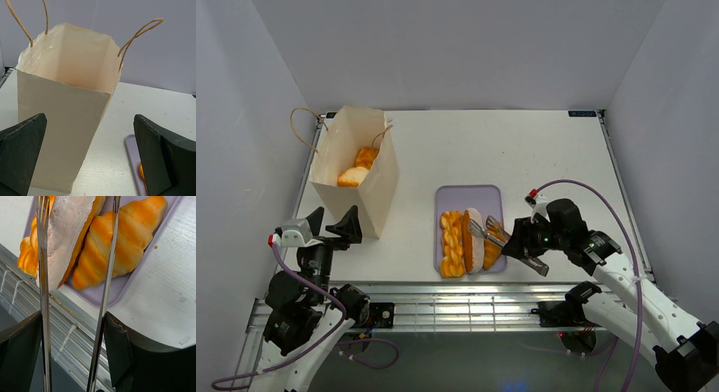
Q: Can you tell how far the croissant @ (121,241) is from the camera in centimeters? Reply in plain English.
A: Along the camera's viewing axis, the croissant @ (121,241) is 17.8 centimeters out.
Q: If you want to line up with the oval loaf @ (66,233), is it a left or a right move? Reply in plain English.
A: Horizontally, the oval loaf @ (66,233) is offset from the gripper to the left.
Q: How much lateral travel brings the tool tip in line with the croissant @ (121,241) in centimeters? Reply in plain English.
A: With respect to the gripper tips, the lateral displacement of the croissant @ (121,241) is 5.1 centimeters right.
